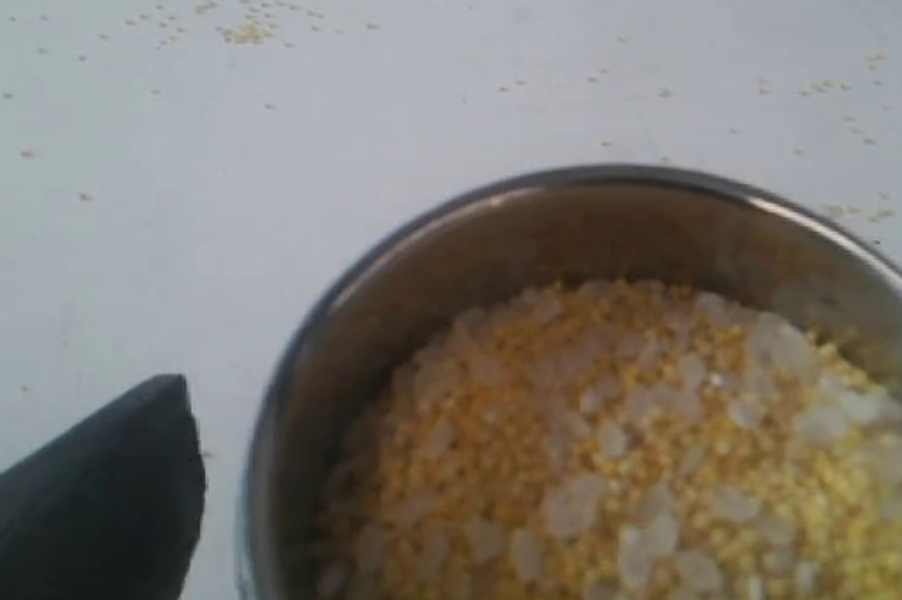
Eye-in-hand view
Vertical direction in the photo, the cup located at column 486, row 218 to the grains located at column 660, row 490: down.
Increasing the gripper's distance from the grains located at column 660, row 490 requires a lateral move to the left.
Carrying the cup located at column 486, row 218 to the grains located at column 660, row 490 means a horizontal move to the right in the frame.
